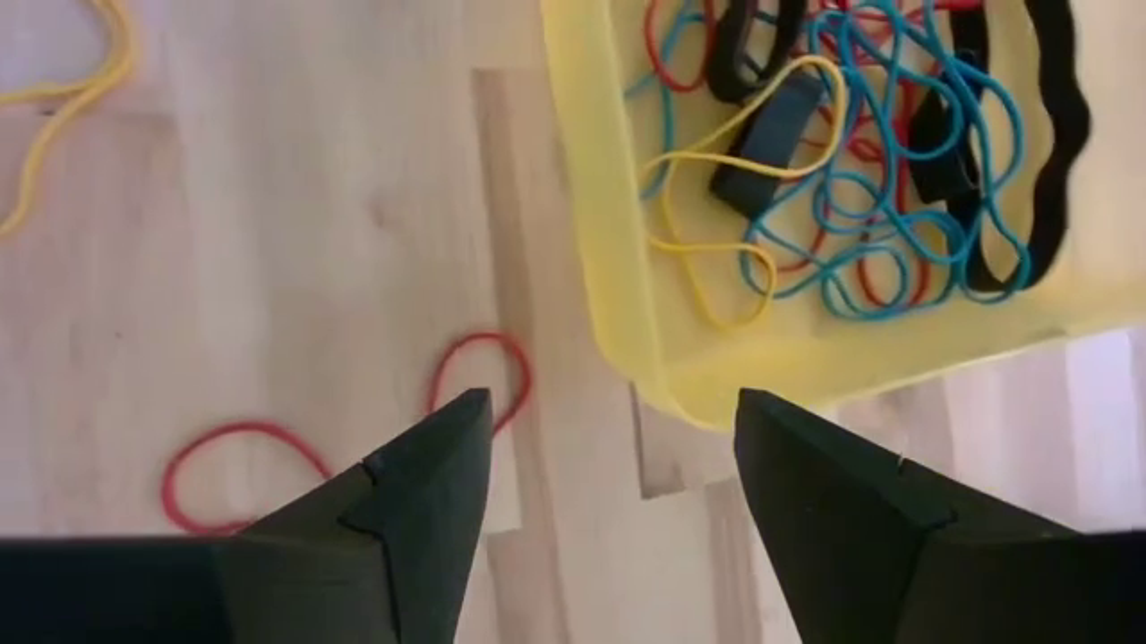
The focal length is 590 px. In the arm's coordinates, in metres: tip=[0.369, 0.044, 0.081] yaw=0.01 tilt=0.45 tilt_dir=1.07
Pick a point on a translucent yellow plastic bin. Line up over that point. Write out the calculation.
Translucent yellow plastic bin: at (821, 358)
Spot straight below the gripper: (538, 383)
Error right in the picture ≈ 0.113 m
Error up in the picture ≈ 0.009 m
Picture right, in the arm's axes = (cos(yaw), sin(yaw)) = (cos(0.01), sin(0.01)) = (1.000, 0.010)
Picture up, in the arm's axes = (-sin(yaw), cos(yaw)) = (-0.010, 1.000)
Move = error right × picture right + error up × picture up = 0.113 × (1.000, 0.010) + 0.009 × (-0.010, 1.000) = (0.113, 0.010) m
Goal = tip + move = (0.369, 0.044) + (0.113, 0.010) = (0.482, 0.054) m
Length of the move = √(0.113² + 0.010²) = 0.113 m
Lined up to begin with (within 0.02 m)? 0.113 ≥ 0.02, so no
